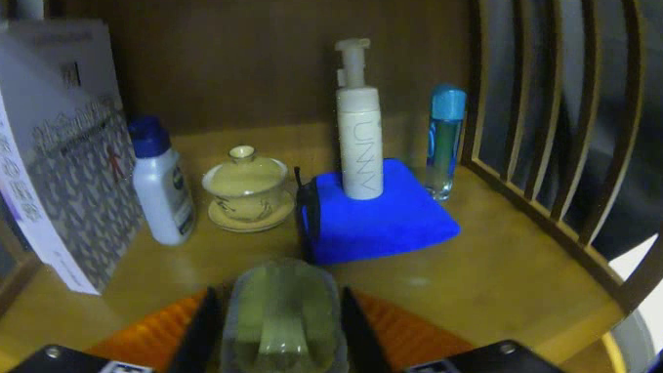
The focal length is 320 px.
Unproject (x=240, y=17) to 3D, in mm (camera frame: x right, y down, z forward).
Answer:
(-91, -209, 289)

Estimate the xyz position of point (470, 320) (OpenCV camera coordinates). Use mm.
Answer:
(104, 111, 196)

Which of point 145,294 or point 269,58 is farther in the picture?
point 269,58

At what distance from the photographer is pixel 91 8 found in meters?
0.237

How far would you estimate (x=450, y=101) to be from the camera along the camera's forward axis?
27.8cm

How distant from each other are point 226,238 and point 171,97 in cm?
19.7

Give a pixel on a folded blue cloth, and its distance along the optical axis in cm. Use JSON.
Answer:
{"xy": [379, 215], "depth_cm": 29.2}

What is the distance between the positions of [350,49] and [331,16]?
83mm

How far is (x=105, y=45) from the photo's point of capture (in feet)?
0.751

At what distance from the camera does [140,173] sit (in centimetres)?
23.0

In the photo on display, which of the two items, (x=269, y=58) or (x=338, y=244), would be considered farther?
(x=269, y=58)

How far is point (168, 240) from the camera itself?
0.268m

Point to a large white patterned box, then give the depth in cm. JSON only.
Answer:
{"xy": [60, 150], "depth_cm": 17.1}

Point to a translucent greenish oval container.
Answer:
(284,331)

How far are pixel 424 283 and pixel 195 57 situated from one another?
34.1 centimetres

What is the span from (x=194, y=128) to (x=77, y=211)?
191 millimetres

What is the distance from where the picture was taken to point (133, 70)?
0.293 metres

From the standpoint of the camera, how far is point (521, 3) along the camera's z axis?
22.4 cm

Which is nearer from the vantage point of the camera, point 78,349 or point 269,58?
point 78,349

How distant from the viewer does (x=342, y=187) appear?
1.127 ft
